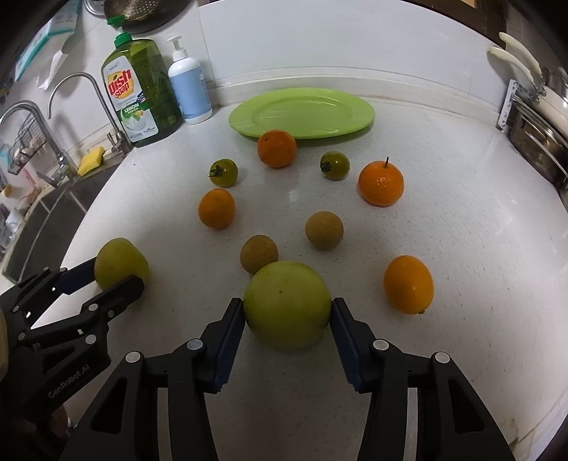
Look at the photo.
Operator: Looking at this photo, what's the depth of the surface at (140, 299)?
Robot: Depth: 152 mm.
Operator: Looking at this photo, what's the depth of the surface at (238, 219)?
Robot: Depth: 190 mm.
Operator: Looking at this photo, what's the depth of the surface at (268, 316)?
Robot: Depth: 99 mm.
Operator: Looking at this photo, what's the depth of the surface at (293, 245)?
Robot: Depth: 169 mm.
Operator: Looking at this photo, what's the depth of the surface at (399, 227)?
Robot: Depth: 168 mm.
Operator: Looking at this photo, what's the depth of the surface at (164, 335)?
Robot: Depth: 134 mm.
